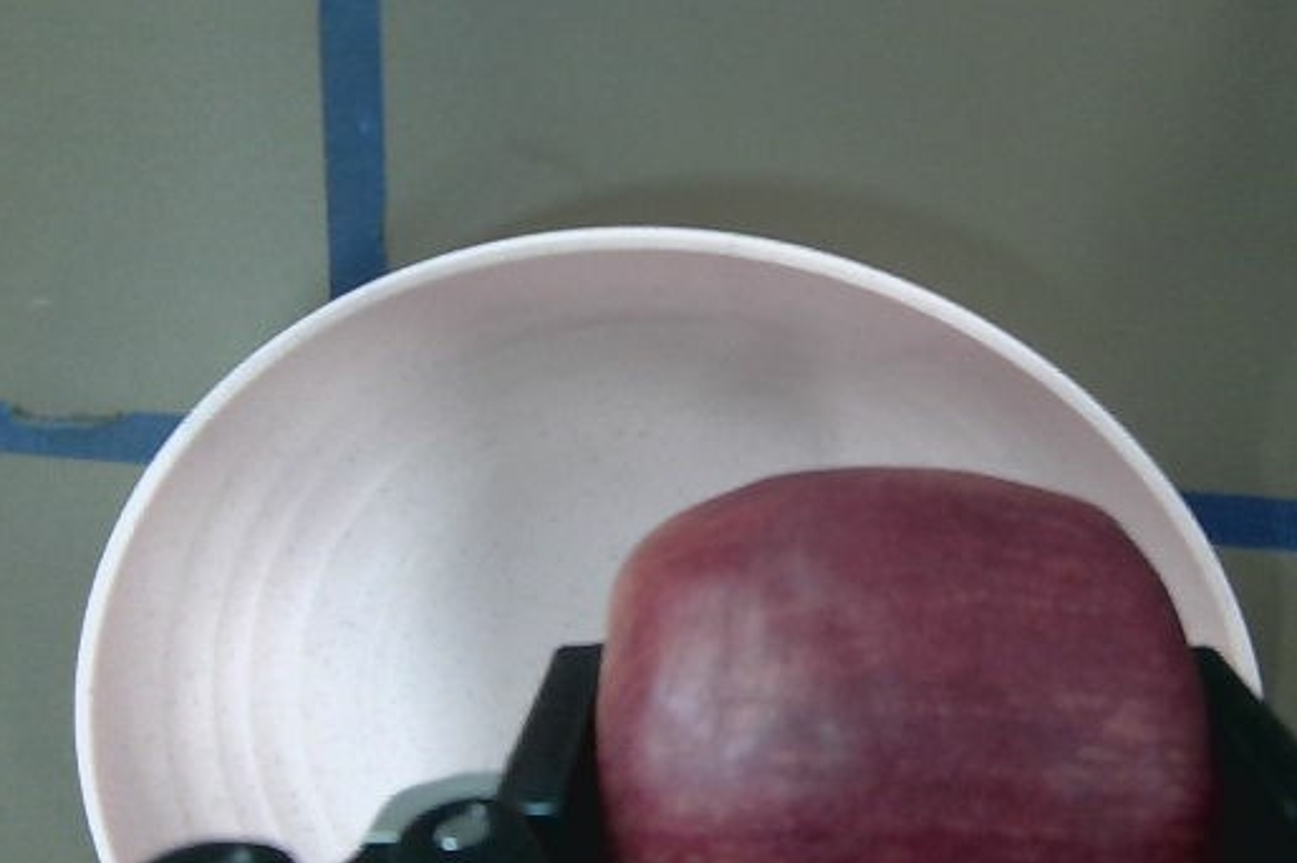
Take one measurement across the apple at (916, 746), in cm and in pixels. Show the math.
True size ≈ 6.5 cm
Edge pixels: (596, 746), (1207, 746)
Size in the image = 1207 - 596 = 611 px
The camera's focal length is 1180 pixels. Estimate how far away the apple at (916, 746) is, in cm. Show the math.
Distance from the camera = focal length × true size / size in the image = 1180 × 6.5 / 611 = 12.6 cm
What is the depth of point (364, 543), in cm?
20.8
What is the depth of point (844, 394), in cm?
19.4
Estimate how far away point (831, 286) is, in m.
0.172
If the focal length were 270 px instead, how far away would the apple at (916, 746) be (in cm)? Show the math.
Distance from the camera = focal length × true size / size in the image = 270 × 6.5 / 611 = 2.9 cm
